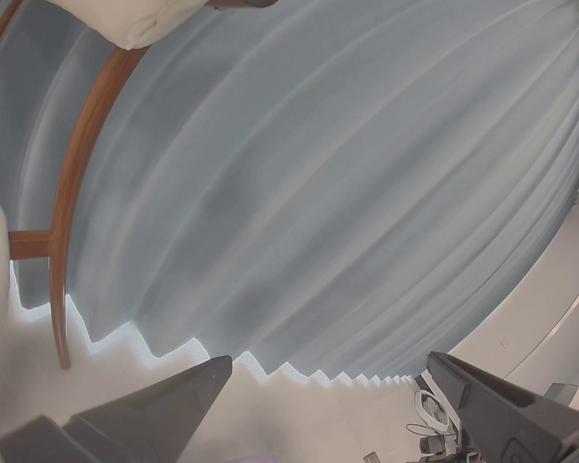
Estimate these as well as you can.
depth of point column 428, row 163
Answer in inches. Answer in a sentence. I'd say 15.6 inches.
depth of point column 179, row 166
Answer in inches. Answer in a sentence. I'd say 11.7 inches.
depth of point column 357, row 225
Answer in inches. Answer in a sentence. I'd say 17.6 inches.
